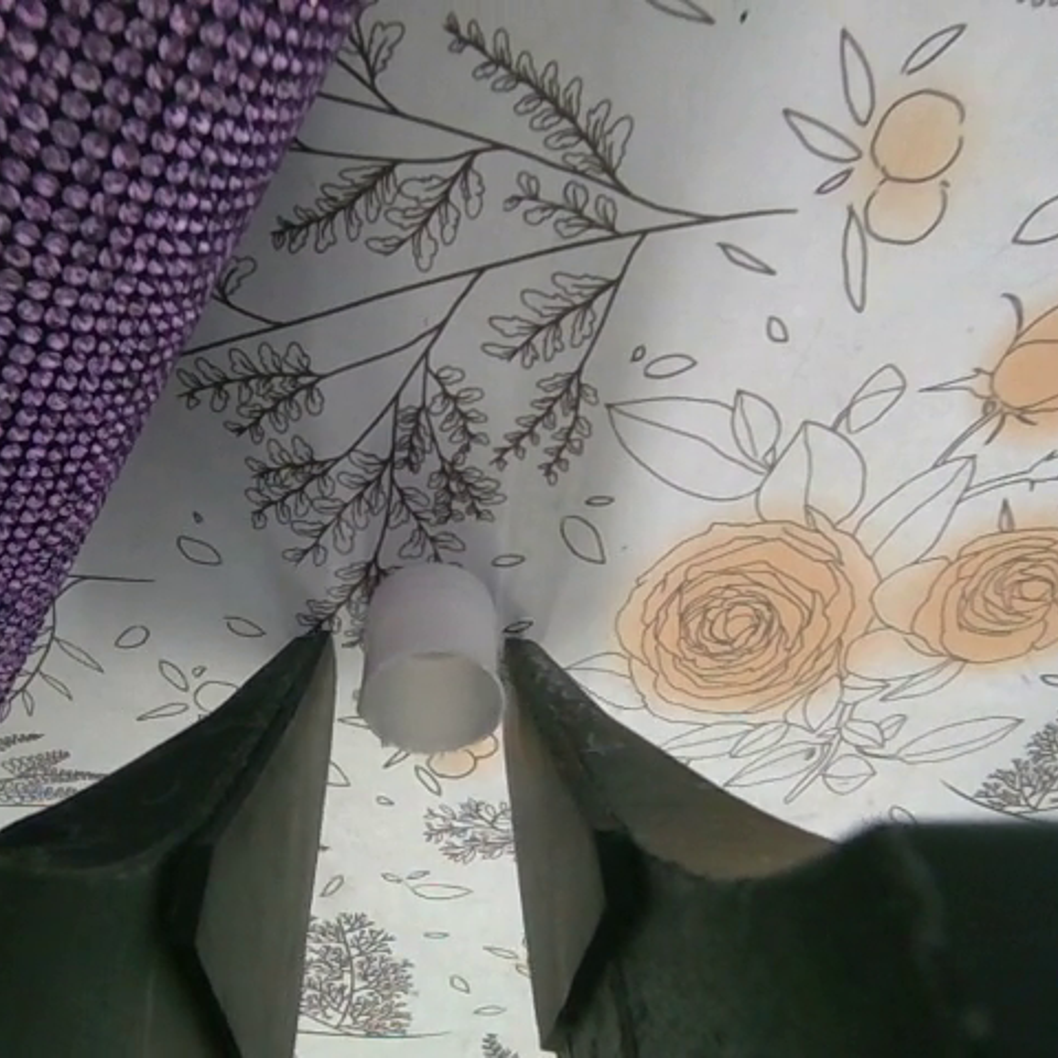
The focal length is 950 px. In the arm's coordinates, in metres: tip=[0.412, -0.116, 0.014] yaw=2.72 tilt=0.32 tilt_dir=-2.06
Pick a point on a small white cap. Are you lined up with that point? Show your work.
Small white cap: at (430, 704)
Where the gripper would land: (411, 658)
Gap right in the image: about 0.002 m
Gap up in the image: about 0.004 m
Image right, in the arm's axes = (cos(yaw), sin(yaw)) = (cos(2.72), sin(2.72)) = (-0.912, 0.409)
Image up, in the arm's axes = (-sin(yaw), cos(yaw)) = (-0.409, -0.912)
Move = gap right * image right + gap up * image up = 0.002 * (-0.912, 0.409) + 0.004 * (-0.409, -0.912) = (-0.003, -0.003) m
Target = tip + move = (0.412, -0.116) + (-0.003, -0.003) = (0.409, -0.119) m
Distance to move = sqrt((-0.003)^2 + (-0.003)^2) = 0.004 m
Lined up (within 0.02 m)? 0.004 < 0.02, so yes
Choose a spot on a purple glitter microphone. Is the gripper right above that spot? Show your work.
Purple glitter microphone: at (27, 148)
Where the gripper would land: (411, 658)
Gap right in the image: about -0.030 m
Gap up in the image: about 0.082 m
Image right, in the arm's axes = (cos(yaw), sin(yaw)) = (cos(2.72), sin(2.72)) = (-0.912, 0.409)
Image up, in the arm's axes = (-sin(yaw), cos(yaw)) = (-0.409, -0.912)
Move = gap right * image right + gap up * image up = -0.030 * (-0.912, 0.409) + 0.082 * (-0.409, -0.912) = (-0.006, -0.087) m
Target = tip + move = (0.412, -0.116) + (-0.006, -0.087) = (0.406, -0.203) m
Distance to move = sqrt((-0.006)^2 + (-0.087)^2) = 0.087 m
Lined up (within 0.02 m)? 0.087 >= 0.02, so no
